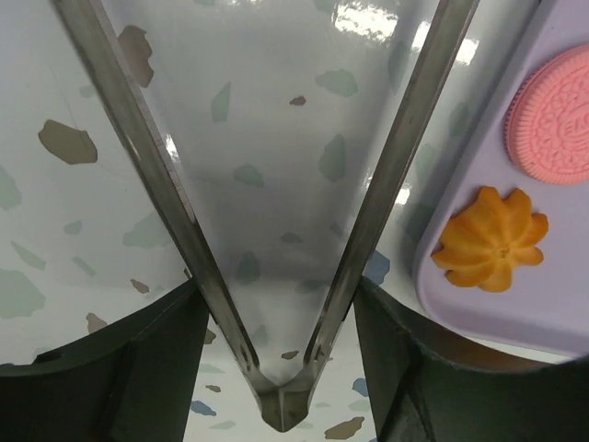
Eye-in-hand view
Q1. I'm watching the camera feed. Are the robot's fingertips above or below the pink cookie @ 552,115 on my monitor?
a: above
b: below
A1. b

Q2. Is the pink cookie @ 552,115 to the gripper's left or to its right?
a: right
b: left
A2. a

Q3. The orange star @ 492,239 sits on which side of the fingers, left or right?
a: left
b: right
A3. b

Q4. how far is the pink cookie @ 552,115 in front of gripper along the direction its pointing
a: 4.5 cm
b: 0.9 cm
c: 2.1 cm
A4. c

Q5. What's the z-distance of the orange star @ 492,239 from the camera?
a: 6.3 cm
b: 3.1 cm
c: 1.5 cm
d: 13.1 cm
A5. d

